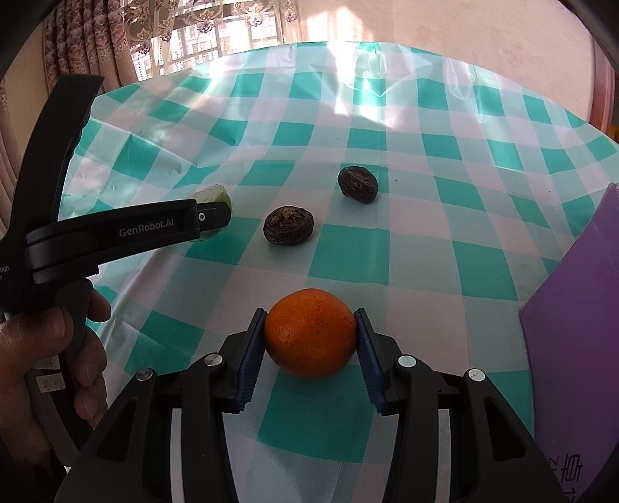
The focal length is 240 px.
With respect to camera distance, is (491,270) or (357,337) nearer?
(357,337)

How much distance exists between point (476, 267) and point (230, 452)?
0.696 ft

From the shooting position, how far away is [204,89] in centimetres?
34.3

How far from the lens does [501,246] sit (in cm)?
16.9

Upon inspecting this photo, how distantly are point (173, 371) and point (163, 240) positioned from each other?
0.301 feet

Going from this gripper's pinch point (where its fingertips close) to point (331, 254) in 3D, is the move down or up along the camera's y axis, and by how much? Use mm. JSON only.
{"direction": "up", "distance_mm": 38}

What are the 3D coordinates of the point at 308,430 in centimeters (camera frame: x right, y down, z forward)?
(-0.1, 8.9, 9.9)

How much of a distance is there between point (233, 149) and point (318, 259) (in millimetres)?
265

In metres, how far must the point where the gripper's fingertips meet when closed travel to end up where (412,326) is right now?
0.062

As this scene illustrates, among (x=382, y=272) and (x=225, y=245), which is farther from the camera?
(x=225, y=245)

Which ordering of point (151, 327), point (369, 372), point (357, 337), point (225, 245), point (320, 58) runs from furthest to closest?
point (320, 58)
point (225, 245)
point (151, 327)
point (357, 337)
point (369, 372)

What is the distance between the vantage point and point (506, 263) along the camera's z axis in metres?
0.157

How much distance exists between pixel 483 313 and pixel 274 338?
14.0 centimetres

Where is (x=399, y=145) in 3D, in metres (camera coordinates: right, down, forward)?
(0.126, -0.160, 0.300)

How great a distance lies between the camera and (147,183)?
275 mm

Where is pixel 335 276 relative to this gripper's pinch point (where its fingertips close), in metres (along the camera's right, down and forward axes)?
(0.016, -0.022, 0.037)

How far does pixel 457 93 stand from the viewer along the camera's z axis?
277mm

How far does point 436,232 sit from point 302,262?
4.68 inches

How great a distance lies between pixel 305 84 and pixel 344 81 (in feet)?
0.221

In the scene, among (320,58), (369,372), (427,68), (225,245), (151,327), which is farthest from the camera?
(320,58)

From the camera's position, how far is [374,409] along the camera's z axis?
10.4 centimetres

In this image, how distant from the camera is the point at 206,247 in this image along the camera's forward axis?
197 mm

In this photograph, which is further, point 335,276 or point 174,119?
point 174,119

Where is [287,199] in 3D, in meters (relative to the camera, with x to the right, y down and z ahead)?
(-0.024, -0.058, 0.235)

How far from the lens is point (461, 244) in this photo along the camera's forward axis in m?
0.175

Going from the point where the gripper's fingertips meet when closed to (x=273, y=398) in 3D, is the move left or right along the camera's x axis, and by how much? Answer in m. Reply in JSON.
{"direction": "left", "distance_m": 0.022}

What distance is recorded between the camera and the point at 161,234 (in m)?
0.088
